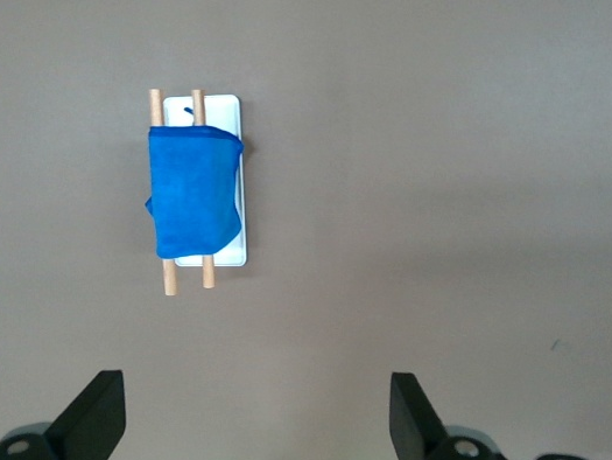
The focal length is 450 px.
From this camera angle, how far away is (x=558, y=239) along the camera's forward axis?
63.9cm

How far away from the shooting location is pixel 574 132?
0.613m

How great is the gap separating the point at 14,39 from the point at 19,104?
8.9 cm

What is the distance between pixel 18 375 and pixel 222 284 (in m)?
0.376

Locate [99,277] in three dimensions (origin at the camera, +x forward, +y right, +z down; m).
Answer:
(0.671, -0.314, 0.072)

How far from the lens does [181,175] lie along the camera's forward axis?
0.513 metres

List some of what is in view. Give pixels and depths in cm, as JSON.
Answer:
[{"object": "tray", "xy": [225, 111], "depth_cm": 61.3}]

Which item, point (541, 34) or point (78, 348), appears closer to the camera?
point (541, 34)

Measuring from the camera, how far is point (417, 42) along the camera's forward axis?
0.599m

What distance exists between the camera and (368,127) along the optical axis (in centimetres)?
62.0

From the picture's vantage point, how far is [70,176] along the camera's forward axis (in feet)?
2.117

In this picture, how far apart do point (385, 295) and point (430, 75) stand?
310mm

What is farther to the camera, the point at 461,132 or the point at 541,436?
the point at 541,436

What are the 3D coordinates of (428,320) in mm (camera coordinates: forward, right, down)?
(665, 178, 131)

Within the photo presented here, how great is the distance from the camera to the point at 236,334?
26.76 inches

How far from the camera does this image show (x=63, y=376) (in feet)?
2.306

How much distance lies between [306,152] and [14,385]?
60.1 cm
